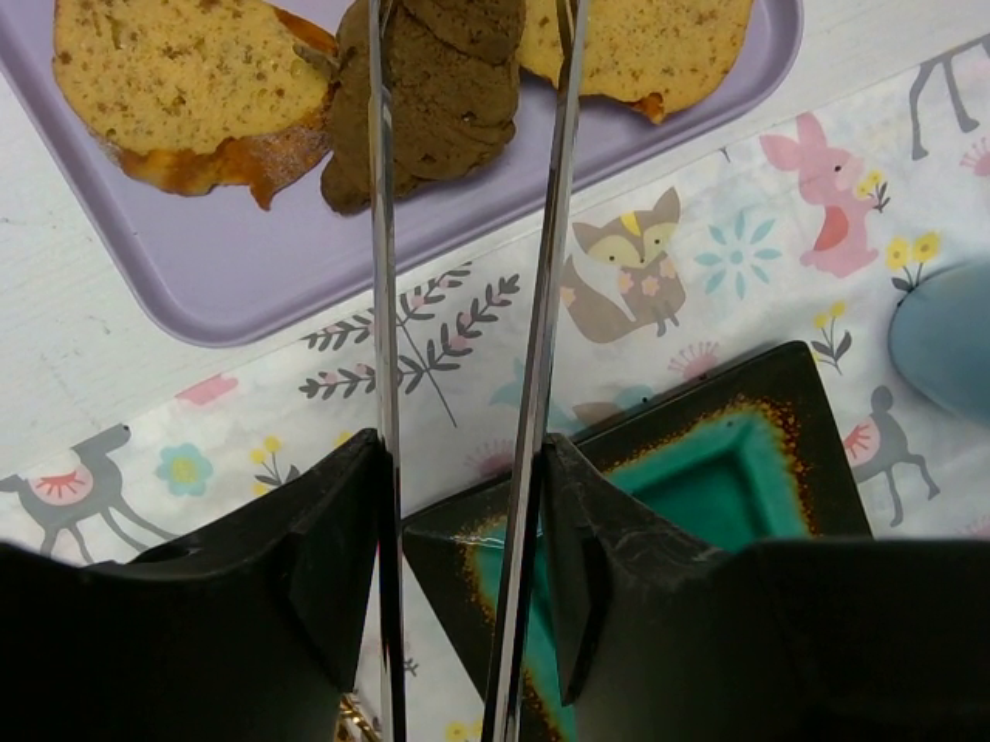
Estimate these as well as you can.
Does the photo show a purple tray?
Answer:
Yep.
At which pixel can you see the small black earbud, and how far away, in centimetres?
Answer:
This image doesn't seem to have a small black earbud in it.
